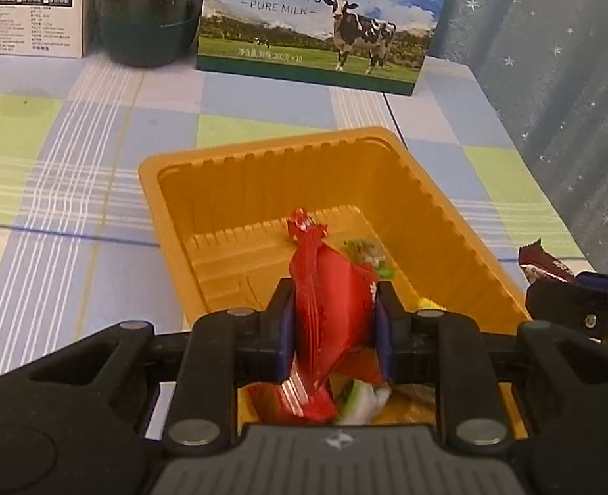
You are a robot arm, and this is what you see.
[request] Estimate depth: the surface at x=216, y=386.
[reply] 7.7 centimetres
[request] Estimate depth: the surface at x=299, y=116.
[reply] 51.6 centimetres
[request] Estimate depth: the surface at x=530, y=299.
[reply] 19.6 centimetres
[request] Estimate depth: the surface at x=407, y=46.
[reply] 53.6 centimetres
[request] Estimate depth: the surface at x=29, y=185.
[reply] 37.4 centimetres
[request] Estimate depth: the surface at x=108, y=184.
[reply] 39.6 centimetres
